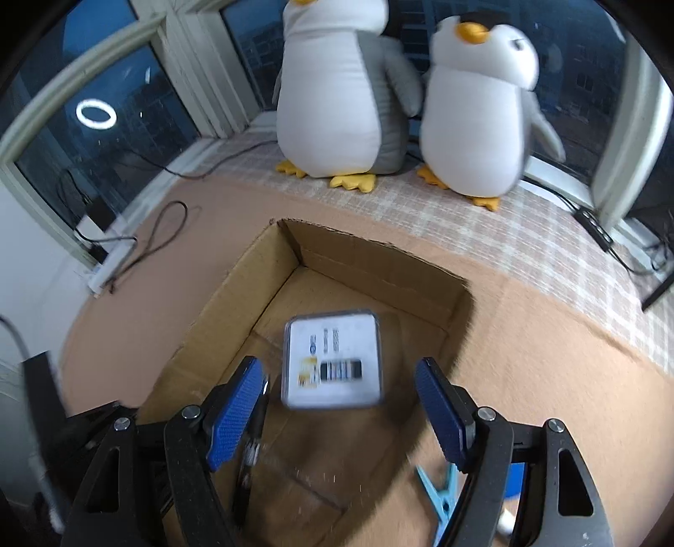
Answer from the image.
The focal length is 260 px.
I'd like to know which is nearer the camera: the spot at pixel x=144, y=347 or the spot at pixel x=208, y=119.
The spot at pixel x=144, y=347, it seems.
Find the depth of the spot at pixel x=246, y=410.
The depth is 8 centimetres.
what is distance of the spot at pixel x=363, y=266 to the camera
I'd say 20 centimetres.
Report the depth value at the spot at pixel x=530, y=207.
Depth: 24 centimetres.
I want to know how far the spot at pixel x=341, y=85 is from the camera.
It's roughly 22 centimetres from the lens.
